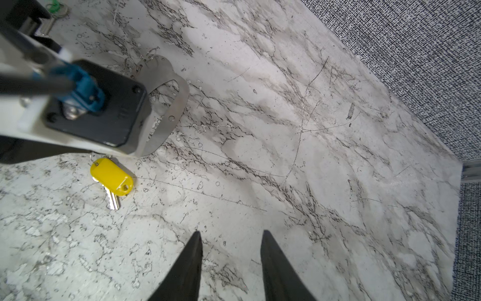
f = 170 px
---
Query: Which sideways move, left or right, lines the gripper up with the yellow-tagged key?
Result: Left
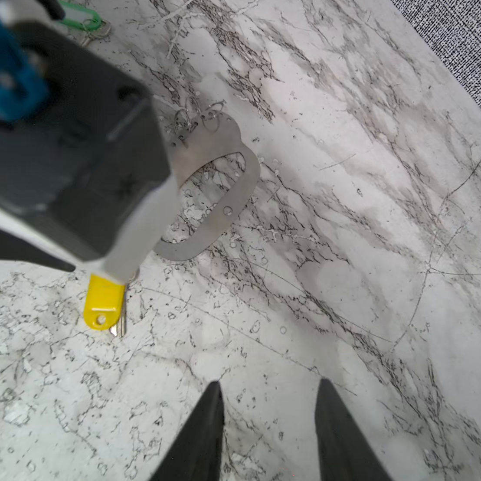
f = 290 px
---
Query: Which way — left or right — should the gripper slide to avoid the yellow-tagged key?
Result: Right
